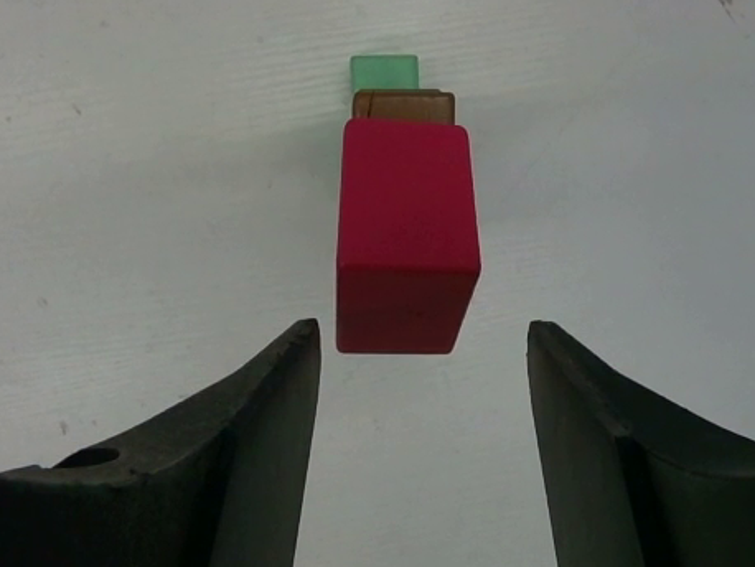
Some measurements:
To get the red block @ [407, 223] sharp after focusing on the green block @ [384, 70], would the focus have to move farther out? no
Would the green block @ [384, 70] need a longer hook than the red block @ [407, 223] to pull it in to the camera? yes
